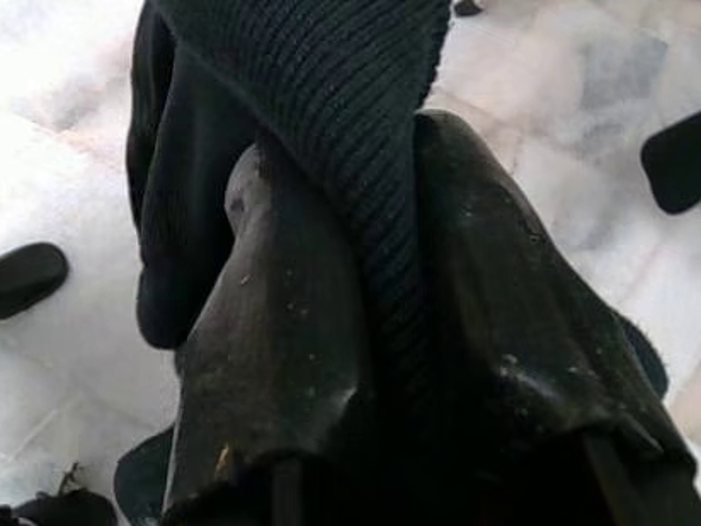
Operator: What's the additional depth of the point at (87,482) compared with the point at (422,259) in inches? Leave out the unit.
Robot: 26.9
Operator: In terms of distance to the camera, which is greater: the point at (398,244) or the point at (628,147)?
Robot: point at (628,147)
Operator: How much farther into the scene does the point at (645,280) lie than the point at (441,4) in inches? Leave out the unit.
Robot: 34.9
